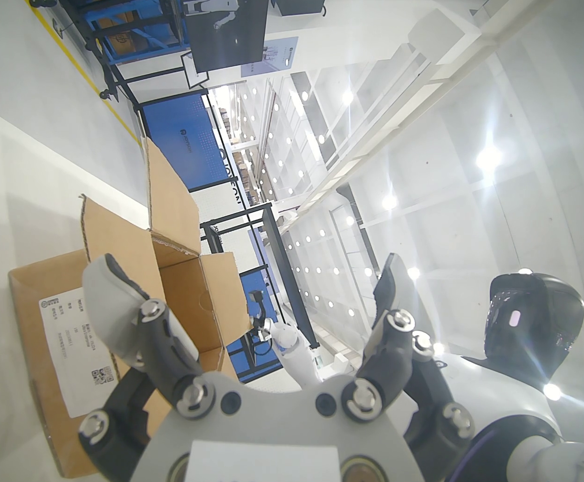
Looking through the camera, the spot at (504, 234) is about 4139 mm away.
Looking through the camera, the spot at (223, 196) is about 3229 mm away.
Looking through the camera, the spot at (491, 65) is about 3627 mm away.
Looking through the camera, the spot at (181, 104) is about 3173 mm away.
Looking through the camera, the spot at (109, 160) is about 1876 mm away.
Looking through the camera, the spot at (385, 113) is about 4451 mm away.
